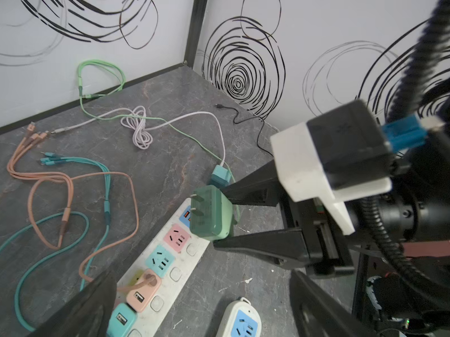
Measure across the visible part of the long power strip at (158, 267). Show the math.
Actual span ≈ 7.9 cm
Edges: (139, 255), (185, 283)
Apparent span = √((185 - 139)² + (283 - 255)²) = 54 px
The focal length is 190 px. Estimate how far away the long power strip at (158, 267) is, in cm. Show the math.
Depth = focal length · actual span / apparent span = 190 · 7.9 / 54 = 27.8 cm
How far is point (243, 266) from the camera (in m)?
0.35
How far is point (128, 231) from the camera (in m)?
0.33
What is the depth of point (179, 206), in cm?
37.7
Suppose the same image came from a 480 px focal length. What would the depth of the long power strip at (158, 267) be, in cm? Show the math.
Depth = focal length · actual span / apparent span = 480 · 7.9 / 54 = 70.2 cm
